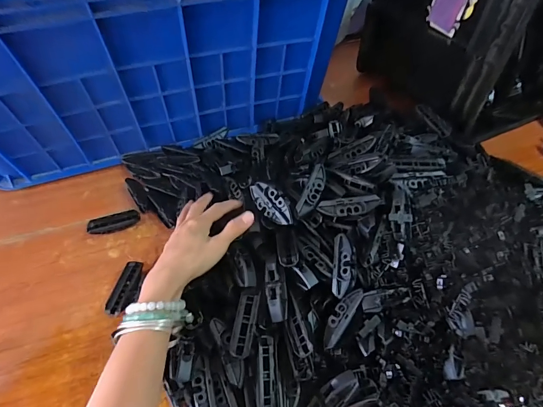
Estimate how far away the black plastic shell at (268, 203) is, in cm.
41.8
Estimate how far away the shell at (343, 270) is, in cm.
37.3
